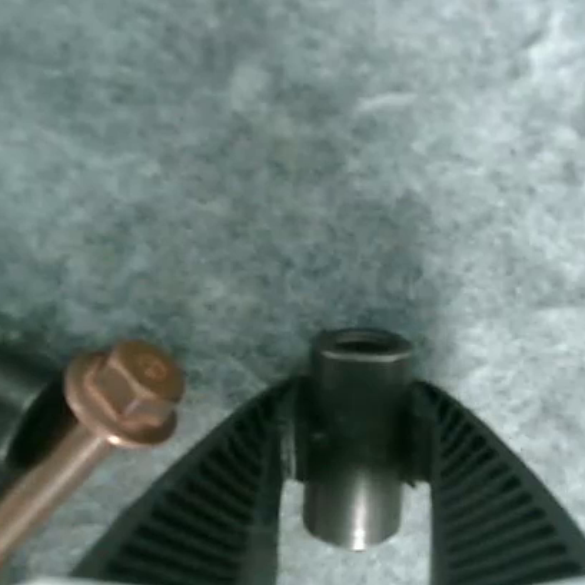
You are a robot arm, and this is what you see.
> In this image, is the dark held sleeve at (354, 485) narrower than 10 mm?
No.
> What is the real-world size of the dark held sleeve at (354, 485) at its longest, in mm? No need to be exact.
38 mm.
